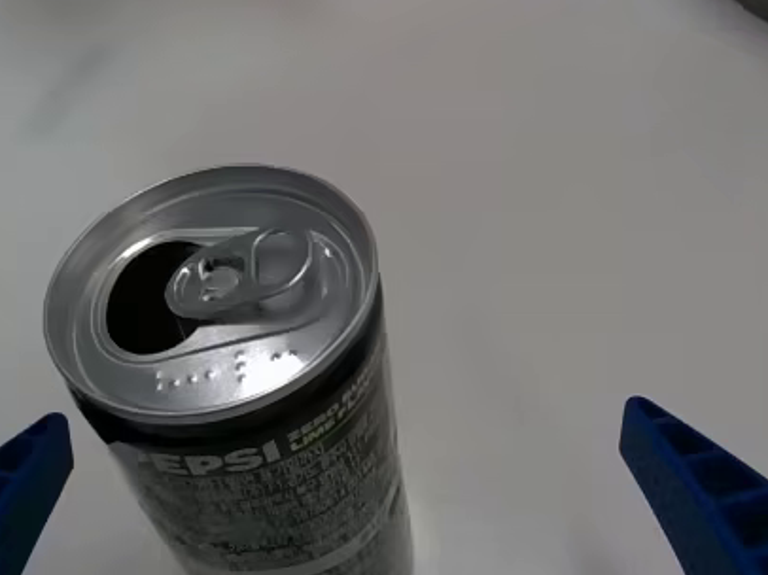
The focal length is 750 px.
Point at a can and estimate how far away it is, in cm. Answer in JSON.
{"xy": [241, 360], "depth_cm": 10.4}
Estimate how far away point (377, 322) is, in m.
0.112
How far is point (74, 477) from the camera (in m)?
0.203
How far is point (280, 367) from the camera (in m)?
0.103
